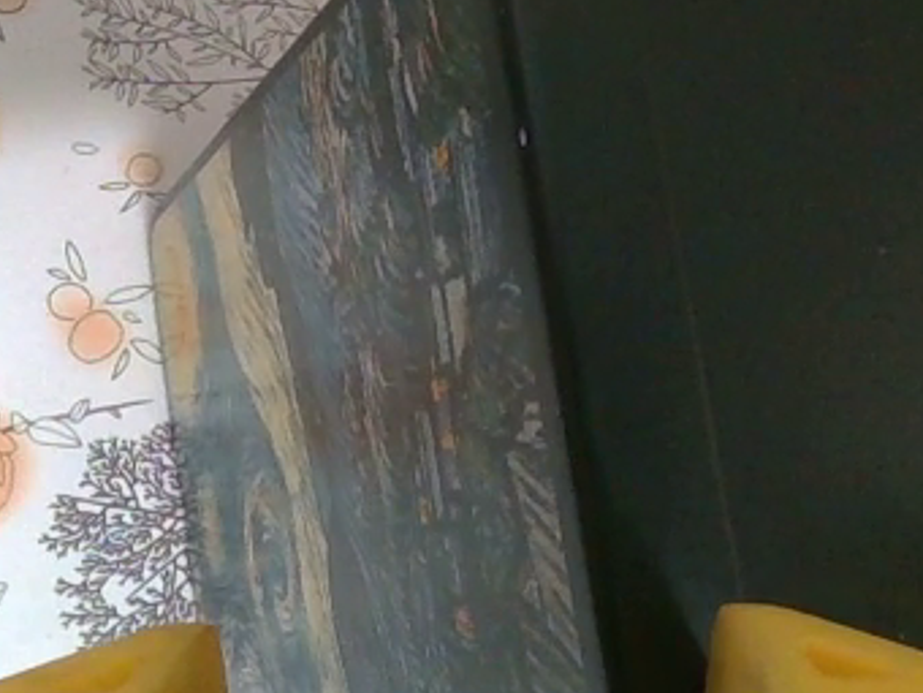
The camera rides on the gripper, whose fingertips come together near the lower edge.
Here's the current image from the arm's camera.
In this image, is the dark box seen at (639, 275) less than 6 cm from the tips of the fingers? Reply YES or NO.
YES
